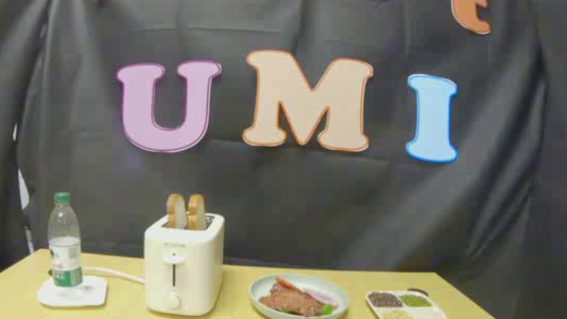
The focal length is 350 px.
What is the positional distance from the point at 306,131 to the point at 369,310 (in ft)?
1.821

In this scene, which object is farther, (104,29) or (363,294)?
(104,29)

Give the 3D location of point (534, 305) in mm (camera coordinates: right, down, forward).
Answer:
(823, 448, 789)

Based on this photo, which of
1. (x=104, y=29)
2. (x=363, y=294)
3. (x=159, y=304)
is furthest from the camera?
(x=104, y=29)

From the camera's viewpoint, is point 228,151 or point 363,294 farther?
point 228,151

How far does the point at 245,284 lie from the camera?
70.0 centimetres

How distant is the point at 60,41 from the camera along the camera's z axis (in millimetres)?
860

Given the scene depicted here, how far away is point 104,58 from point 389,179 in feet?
3.068

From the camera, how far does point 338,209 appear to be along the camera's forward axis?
970 millimetres

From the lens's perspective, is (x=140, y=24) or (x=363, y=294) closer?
(x=363, y=294)

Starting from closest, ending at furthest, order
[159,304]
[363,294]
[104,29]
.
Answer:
1. [159,304]
2. [363,294]
3. [104,29]

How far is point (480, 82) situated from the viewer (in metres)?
1.003

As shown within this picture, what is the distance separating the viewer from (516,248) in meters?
0.944

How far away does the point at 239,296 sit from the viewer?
0.641 meters

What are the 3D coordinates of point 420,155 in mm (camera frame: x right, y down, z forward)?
(408, -32, 986)

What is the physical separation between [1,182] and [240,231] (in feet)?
2.477

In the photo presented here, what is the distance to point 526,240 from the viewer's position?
0.924m

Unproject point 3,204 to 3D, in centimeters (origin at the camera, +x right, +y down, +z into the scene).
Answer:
(-84.0, 9.1, 79.3)

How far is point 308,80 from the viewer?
3.151 feet

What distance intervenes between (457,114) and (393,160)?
291 mm

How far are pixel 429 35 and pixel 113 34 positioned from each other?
3.154 ft

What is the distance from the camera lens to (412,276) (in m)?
0.847

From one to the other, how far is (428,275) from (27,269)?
105.9cm
